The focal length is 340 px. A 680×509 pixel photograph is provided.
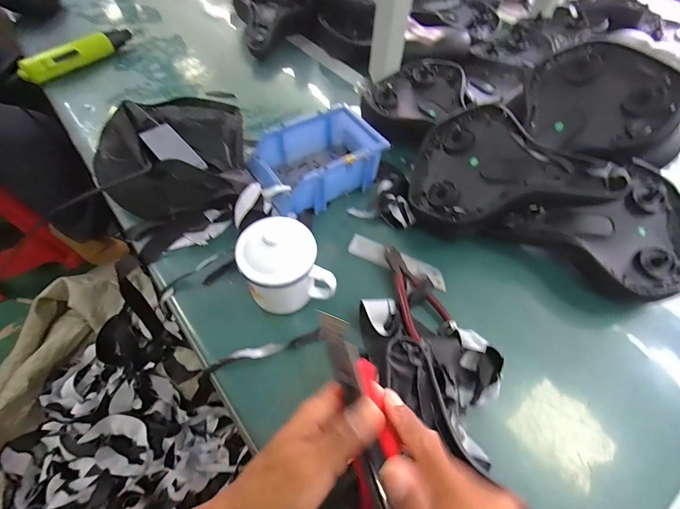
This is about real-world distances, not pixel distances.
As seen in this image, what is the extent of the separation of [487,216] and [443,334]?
156 mm

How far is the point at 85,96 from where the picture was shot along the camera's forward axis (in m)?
0.693

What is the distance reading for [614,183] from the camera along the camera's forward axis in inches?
15.67

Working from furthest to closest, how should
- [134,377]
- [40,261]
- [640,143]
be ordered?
[40,261], [134,377], [640,143]

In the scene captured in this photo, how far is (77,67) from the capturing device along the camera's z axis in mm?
718

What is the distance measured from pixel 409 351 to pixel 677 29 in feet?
3.713

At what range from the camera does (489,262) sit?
48.7 centimetres

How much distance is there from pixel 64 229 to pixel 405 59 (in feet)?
3.931

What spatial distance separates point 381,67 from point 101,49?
61.7 cm

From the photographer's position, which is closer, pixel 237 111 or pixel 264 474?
pixel 264 474

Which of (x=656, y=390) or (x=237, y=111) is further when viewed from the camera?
(x=237, y=111)

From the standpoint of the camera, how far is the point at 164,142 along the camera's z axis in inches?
18.74

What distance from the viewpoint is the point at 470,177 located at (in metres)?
0.471

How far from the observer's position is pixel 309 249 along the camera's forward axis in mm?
361

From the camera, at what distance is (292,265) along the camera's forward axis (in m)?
0.351

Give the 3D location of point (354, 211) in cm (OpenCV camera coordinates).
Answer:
(2.1, -6.4, 50.2)

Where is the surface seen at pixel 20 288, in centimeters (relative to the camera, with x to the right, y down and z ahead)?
(-119.9, 12.7, 127.1)

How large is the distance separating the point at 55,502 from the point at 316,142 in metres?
0.801

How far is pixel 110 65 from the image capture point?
29.10 inches

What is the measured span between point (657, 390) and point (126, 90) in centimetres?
96.7

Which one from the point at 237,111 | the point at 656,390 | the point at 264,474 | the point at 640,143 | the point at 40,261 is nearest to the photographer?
the point at 264,474

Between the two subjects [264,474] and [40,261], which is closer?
[264,474]

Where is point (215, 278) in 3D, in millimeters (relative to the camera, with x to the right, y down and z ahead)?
(-161, 31, 436)
